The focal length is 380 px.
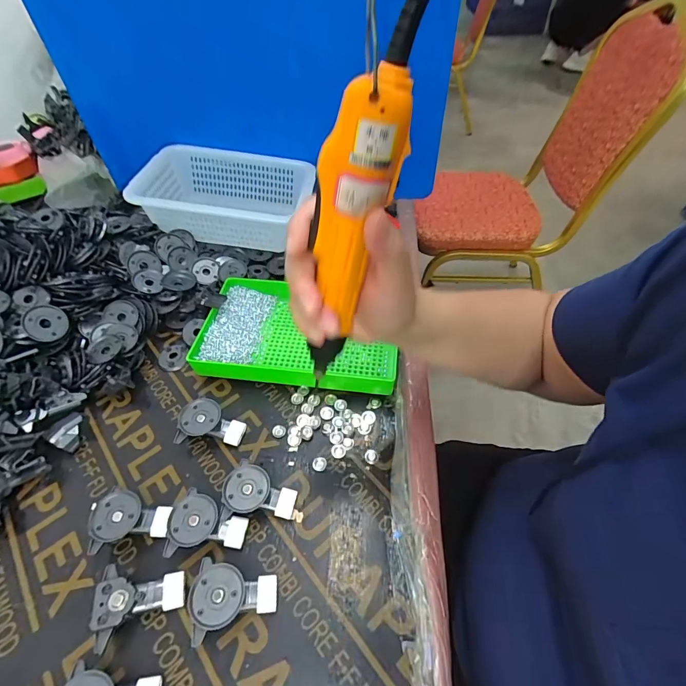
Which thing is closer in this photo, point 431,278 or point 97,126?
point 97,126

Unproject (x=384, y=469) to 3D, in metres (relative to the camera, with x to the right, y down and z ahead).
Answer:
(0.043, 0.131, 0.393)

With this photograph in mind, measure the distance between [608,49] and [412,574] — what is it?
1.301 m

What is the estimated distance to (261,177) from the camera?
0.670 m

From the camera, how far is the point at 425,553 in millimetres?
336

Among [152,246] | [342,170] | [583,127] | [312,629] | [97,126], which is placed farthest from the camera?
[583,127]

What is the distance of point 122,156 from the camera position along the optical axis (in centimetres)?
70.9

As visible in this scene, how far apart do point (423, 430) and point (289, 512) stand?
160 mm

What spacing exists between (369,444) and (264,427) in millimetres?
120

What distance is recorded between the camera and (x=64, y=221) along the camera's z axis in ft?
1.706

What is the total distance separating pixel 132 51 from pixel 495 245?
89.9 centimetres

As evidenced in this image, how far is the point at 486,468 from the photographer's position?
19.36 inches

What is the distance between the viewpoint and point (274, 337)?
1.630 ft

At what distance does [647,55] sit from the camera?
0.850m

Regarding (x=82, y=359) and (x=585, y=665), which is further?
(x=82, y=359)

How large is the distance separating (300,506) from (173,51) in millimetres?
584

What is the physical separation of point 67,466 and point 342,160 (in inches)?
16.79

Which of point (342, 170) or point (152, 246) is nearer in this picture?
point (342, 170)

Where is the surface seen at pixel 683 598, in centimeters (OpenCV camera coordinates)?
(15.2, 11.5, 17.0)

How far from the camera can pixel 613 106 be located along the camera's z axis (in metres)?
0.938

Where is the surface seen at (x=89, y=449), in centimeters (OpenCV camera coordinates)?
(-28.0, 11.7, 41.8)

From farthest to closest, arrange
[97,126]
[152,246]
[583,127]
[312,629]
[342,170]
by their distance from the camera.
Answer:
[583,127], [97,126], [152,246], [312,629], [342,170]

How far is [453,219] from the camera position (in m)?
1.104
